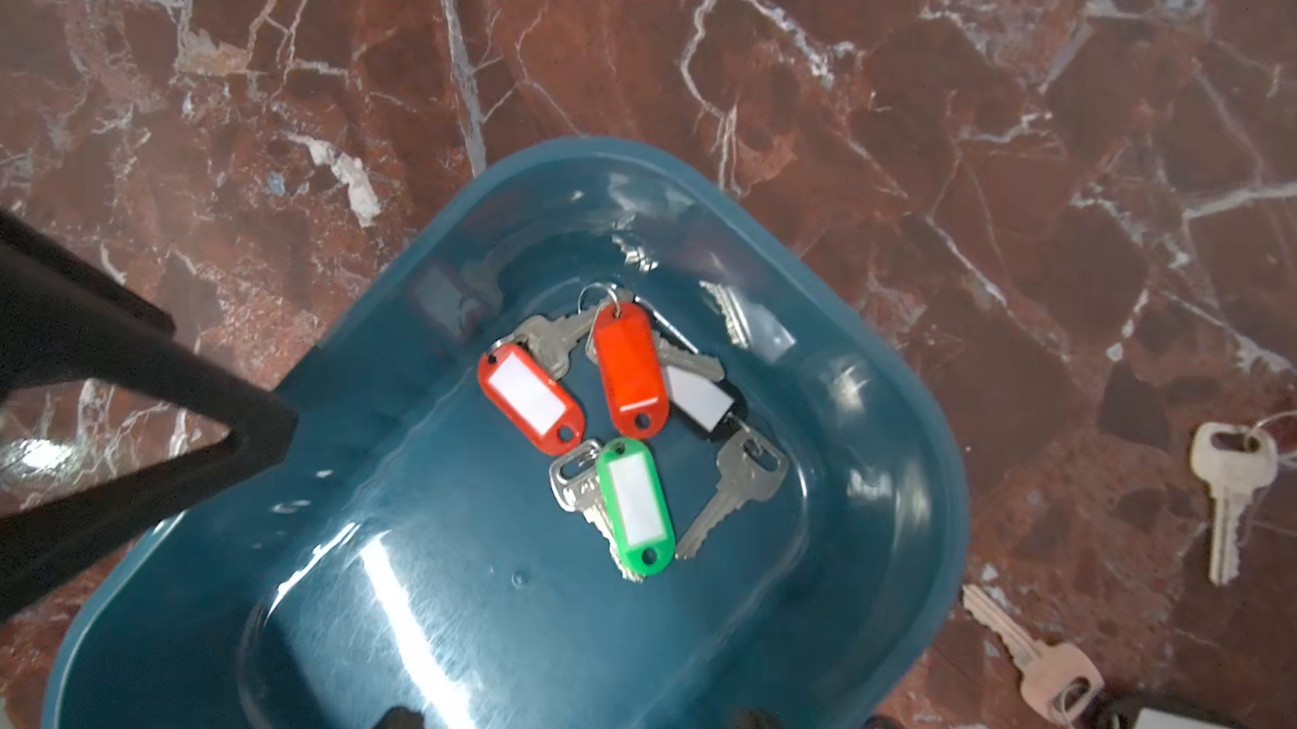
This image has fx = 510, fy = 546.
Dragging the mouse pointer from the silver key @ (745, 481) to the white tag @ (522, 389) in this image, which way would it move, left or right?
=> left
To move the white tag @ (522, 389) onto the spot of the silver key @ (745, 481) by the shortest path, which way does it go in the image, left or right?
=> right
